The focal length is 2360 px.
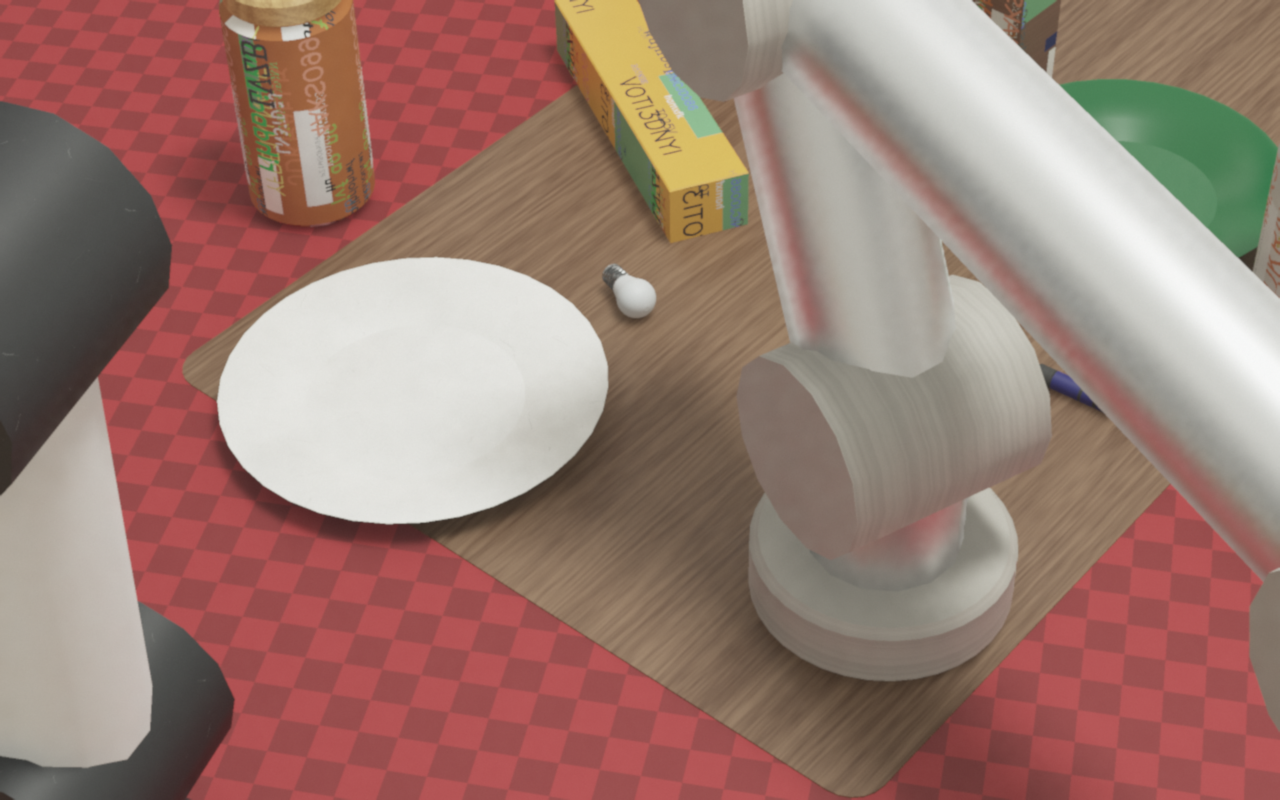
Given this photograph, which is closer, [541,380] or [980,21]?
[980,21]

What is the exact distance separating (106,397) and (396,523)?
180 millimetres

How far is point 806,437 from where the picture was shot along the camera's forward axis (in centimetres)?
98.6

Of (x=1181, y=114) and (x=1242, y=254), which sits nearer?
(x=1242, y=254)

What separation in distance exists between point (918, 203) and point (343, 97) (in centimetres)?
46.3

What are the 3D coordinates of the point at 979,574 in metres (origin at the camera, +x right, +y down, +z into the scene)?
(0.152, 0.078, 1.053)

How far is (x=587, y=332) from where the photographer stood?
1.207 metres

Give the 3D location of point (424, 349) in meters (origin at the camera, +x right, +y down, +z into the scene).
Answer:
(-0.111, -0.026, 1.216)

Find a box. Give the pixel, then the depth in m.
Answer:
[652,119], 1.302 m

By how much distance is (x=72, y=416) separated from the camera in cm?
72.9

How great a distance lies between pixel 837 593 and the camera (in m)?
1.046

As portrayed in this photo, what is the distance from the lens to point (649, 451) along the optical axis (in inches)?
45.82

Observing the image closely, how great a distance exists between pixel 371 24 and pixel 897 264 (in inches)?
22.65

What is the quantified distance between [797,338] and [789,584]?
0.401ft

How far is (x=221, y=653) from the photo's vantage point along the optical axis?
107.5 cm

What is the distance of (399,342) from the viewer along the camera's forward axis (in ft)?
4.004

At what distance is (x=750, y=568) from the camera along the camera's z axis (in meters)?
1.079

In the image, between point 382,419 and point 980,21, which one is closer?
point 980,21
